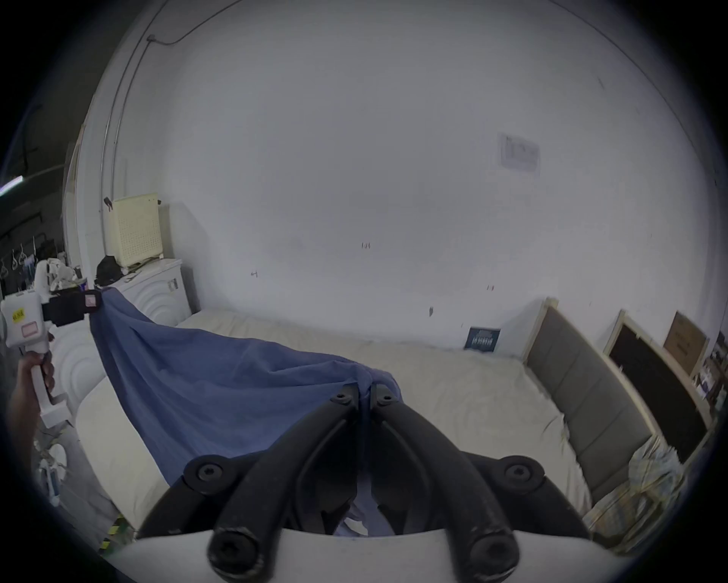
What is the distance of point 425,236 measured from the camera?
2.934 feet

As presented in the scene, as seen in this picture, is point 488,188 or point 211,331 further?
point 211,331

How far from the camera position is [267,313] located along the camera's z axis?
1.207 metres

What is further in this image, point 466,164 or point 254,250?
point 254,250

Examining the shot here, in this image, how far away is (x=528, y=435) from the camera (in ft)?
1.576

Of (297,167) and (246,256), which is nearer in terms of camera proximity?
(297,167)

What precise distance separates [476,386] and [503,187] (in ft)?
2.799

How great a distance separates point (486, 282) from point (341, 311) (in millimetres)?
732

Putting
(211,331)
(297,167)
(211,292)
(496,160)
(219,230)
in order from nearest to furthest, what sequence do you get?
(496,160) → (297,167) → (211,331) → (219,230) → (211,292)

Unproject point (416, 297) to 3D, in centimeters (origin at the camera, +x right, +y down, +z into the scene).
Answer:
(24.7, 2.4, 100.0)

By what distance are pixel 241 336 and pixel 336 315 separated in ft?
1.697

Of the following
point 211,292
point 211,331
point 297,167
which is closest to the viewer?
point 297,167

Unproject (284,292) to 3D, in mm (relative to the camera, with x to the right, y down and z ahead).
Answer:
(-437, 3, 1130)

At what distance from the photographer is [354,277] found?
1.023 m

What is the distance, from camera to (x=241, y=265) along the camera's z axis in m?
1.131

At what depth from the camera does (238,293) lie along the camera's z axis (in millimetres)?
1208

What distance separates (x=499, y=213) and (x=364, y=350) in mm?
879

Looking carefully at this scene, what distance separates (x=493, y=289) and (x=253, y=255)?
1.260 m

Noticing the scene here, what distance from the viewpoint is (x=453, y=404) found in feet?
2.218

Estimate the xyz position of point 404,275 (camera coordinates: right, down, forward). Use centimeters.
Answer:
(18.7, -7.5, 97.4)

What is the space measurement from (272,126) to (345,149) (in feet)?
1.389

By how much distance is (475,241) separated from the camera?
0.858 meters

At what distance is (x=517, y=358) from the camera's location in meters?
0.929
